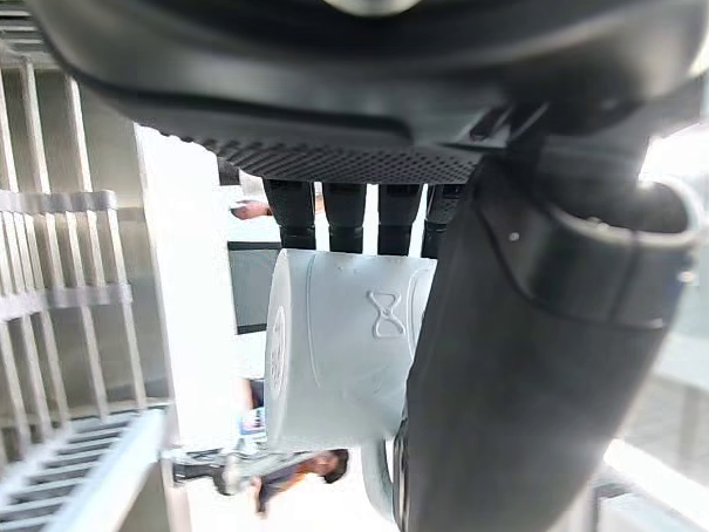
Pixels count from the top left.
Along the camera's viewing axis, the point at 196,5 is four centimetres out.
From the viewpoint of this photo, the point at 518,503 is six centimetres away.
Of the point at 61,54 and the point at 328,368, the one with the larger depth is the point at 328,368.
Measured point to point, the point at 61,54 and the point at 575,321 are eight centimetres apart.
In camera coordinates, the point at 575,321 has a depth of five centimetres.
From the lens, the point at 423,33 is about four centimetres away.
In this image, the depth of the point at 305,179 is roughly nine centimetres.
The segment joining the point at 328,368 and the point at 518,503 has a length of six centimetres.
